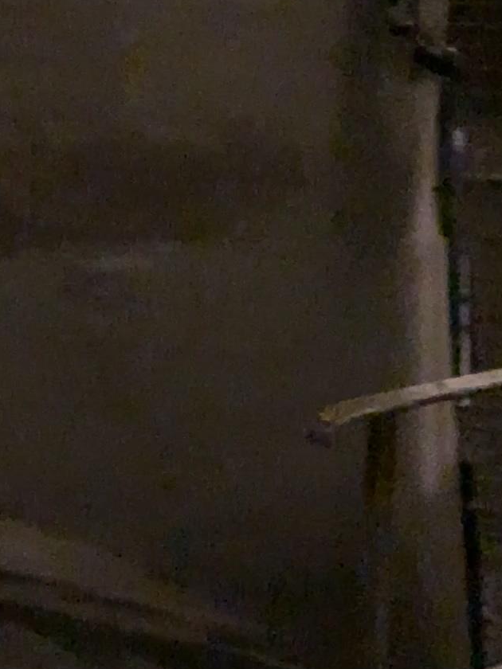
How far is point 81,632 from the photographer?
3.19 metres

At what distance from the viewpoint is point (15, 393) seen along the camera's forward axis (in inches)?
138

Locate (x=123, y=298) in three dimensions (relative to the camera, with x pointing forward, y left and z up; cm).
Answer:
(349, 35, 10)

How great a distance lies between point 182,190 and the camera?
3439 mm

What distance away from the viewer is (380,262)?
3641 mm

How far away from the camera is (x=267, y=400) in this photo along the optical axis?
12.2ft

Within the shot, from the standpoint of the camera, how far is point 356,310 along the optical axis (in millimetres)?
3676

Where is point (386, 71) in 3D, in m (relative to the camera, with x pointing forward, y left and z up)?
(3.46, -0.37, 0.72)

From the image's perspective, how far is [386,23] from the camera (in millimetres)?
3411

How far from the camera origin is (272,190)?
3508 millimetres

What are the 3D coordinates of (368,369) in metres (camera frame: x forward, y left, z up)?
(3.74, -0.34, -0.10)

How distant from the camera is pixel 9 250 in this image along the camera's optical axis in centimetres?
337
